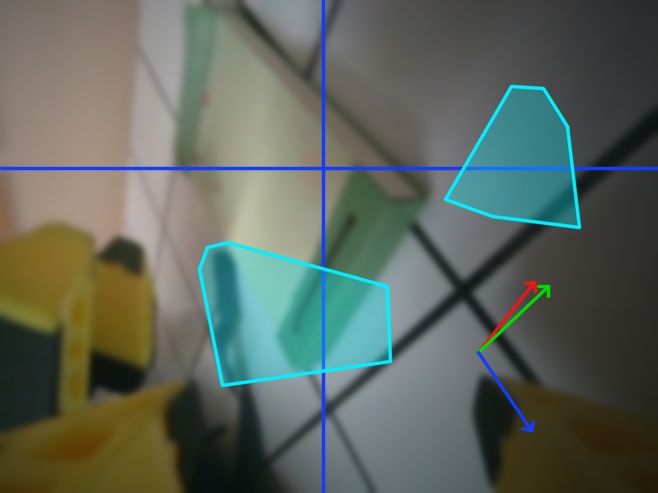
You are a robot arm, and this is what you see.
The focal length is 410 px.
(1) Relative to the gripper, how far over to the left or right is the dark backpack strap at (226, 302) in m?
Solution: 0.064 to the left
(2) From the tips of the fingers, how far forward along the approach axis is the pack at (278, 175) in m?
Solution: 0.081
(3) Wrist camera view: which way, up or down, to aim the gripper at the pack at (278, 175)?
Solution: up
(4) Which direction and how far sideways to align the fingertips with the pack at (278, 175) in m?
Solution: 0.021 to the left
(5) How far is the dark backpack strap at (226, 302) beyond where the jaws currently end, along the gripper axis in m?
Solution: 0.137
